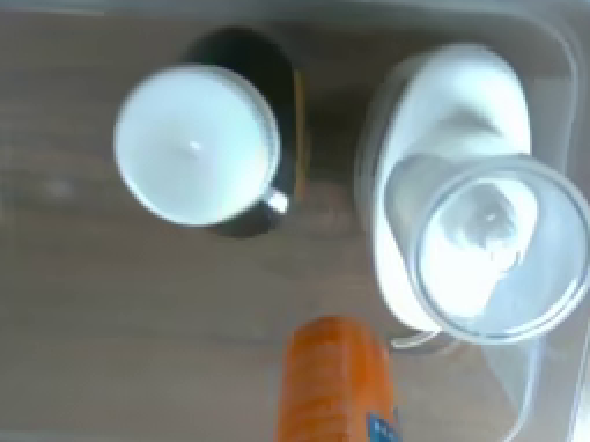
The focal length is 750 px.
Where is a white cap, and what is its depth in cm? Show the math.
Location: (197, 144)
Edge pixels: (114, 145), (278, 145)
Span in the image = 278 - 114 = 164 px
Real span: about 3.1 cm
Depth = focal length * real span / span in the image = 750 * 3.1 / 164 = 14.2 cm
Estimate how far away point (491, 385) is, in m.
0.28
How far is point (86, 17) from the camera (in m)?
0.24
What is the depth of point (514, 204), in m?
0.12
